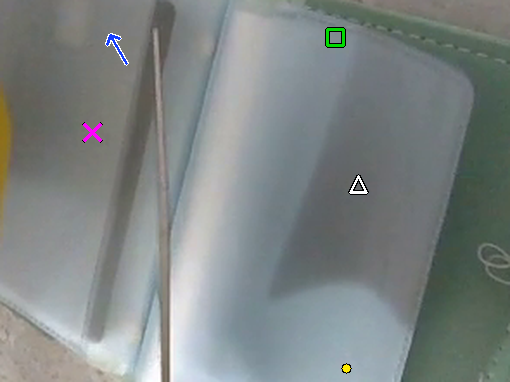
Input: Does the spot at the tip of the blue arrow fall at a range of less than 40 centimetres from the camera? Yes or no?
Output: Yes
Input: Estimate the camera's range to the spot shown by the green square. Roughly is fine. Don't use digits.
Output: Thirteen centimetres
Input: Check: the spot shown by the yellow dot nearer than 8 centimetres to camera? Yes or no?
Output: No
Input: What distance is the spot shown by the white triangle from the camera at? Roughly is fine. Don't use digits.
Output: Thirteen centimetres
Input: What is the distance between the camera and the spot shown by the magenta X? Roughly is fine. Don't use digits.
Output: Seventeen centimetres
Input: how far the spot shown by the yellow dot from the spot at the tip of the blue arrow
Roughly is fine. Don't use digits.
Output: Nine centimetres
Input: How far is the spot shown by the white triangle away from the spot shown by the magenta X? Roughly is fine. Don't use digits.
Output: Seven centimetres
